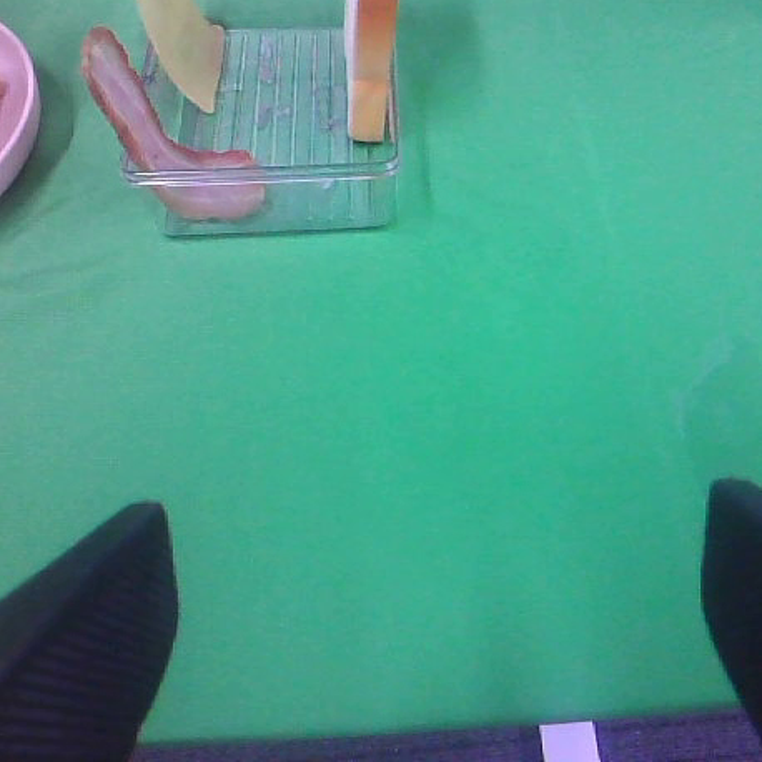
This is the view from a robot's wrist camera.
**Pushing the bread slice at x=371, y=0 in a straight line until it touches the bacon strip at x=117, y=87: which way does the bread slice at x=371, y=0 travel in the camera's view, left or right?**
left

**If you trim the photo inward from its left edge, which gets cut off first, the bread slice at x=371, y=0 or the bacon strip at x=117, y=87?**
the bacon strip

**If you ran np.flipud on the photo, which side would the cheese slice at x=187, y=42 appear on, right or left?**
left

